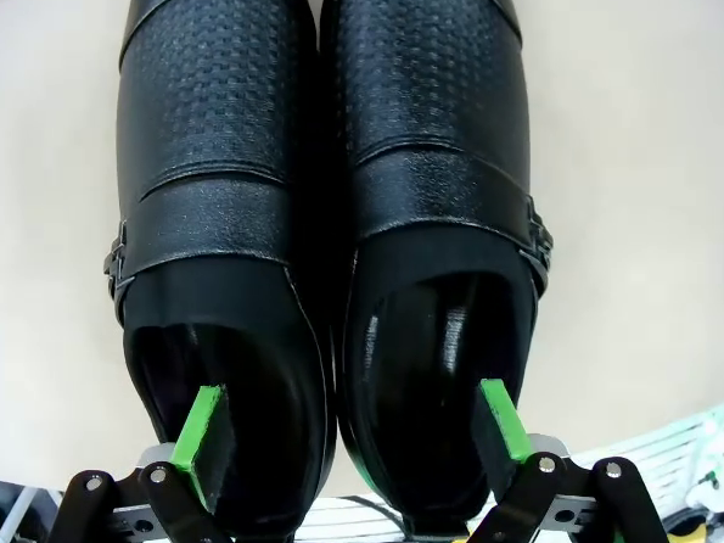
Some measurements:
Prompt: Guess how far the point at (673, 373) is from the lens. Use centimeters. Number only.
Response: 25.7

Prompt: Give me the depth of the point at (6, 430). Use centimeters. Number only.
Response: 22.1

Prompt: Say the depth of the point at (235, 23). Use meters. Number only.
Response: 0.122

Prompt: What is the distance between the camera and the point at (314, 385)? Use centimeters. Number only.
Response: 11.8

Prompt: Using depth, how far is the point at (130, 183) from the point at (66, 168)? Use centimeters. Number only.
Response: 9.1

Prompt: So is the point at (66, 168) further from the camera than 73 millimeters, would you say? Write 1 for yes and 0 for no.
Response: 1

